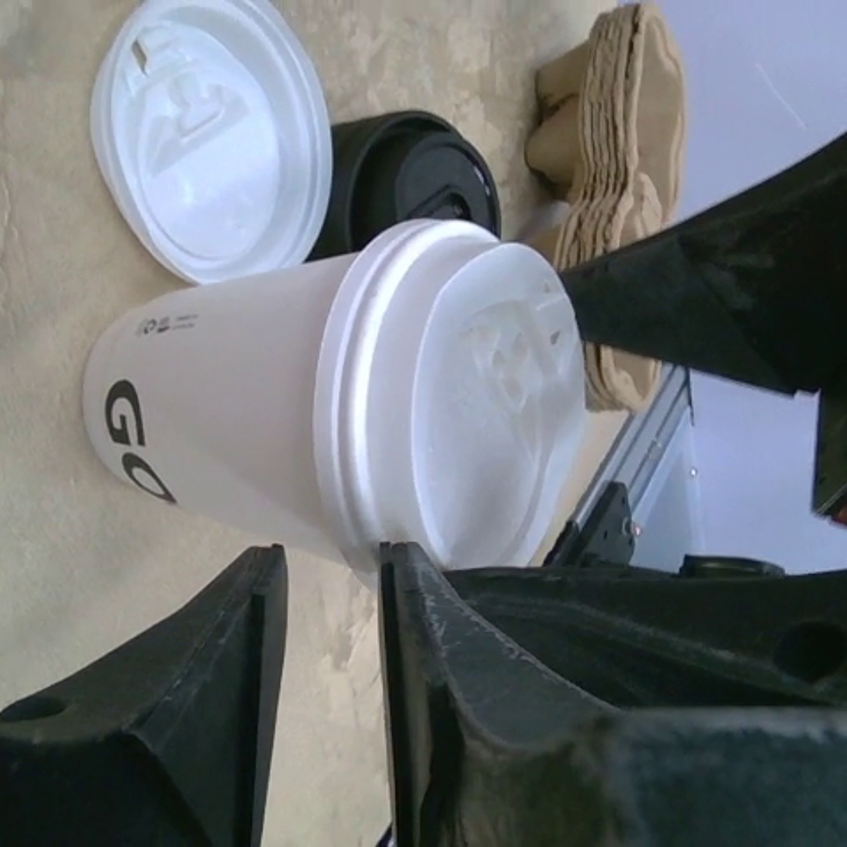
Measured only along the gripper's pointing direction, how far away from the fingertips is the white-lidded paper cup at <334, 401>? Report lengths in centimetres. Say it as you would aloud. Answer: two centimetres
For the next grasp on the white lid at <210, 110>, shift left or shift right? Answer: left
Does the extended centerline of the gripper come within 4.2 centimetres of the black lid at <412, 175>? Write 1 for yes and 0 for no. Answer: 1
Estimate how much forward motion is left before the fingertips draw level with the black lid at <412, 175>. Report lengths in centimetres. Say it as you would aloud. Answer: seventeen centimetres
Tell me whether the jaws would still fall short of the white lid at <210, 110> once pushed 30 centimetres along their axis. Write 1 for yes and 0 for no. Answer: 0
